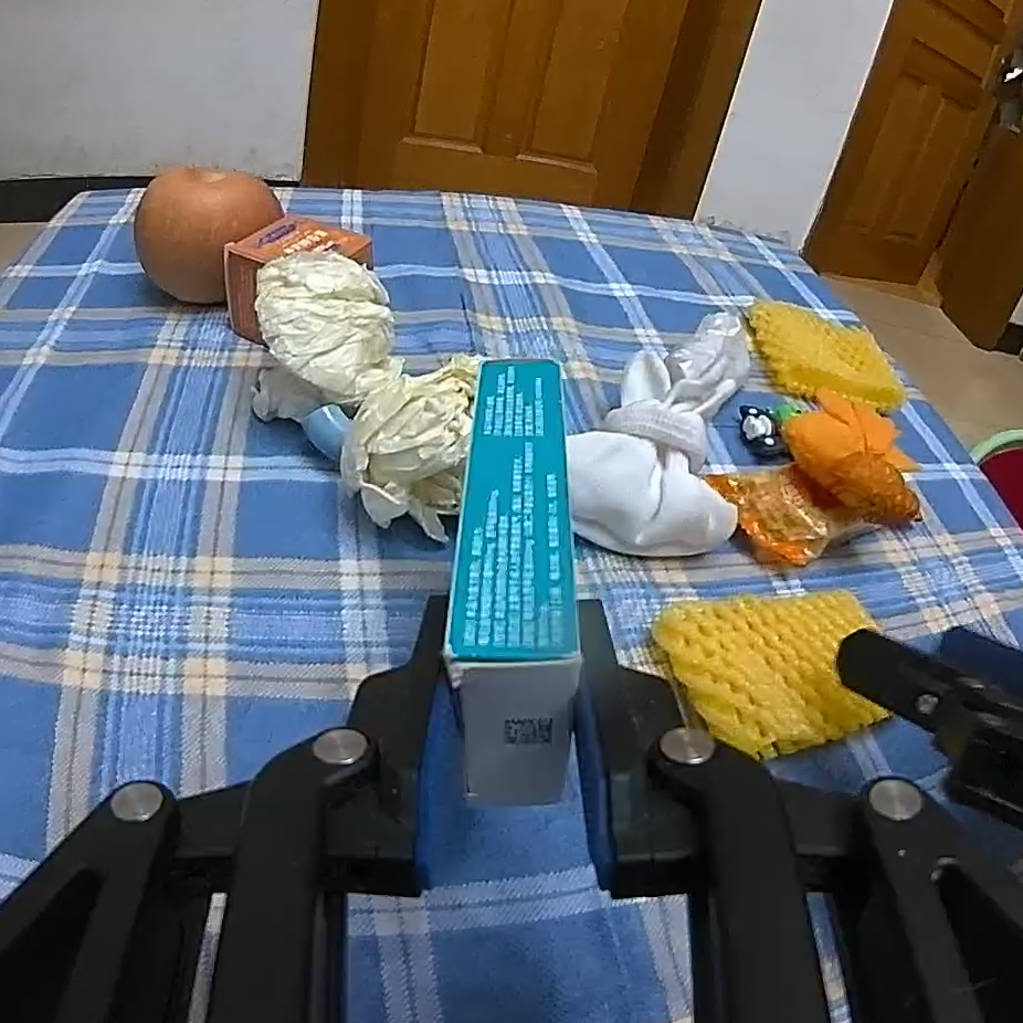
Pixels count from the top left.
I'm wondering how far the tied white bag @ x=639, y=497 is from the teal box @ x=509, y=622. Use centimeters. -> 12.9 cm
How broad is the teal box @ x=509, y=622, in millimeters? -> 18 mm
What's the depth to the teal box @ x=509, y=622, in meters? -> 0.096 m
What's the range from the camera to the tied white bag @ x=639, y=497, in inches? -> 8.6 in
